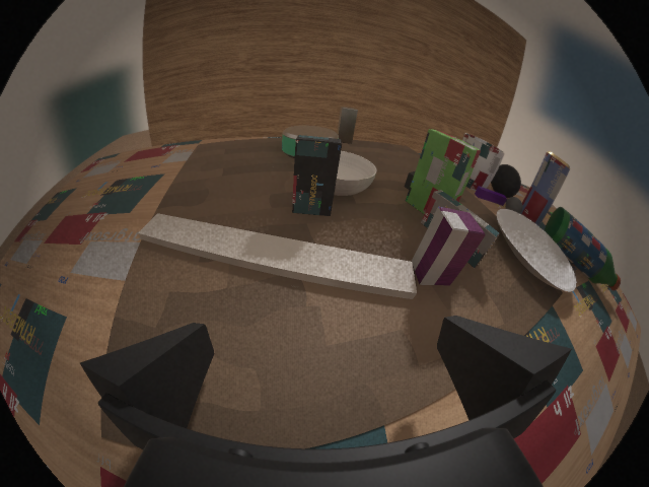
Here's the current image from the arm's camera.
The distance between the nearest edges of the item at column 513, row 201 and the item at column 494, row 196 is 0.010 m.
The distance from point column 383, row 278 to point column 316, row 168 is 0.098 m.
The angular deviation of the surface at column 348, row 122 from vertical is 0 degrees.
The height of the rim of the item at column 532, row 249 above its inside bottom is 0.016 m.
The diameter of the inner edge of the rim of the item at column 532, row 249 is 0.147 m.
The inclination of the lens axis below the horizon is 42 degrees.
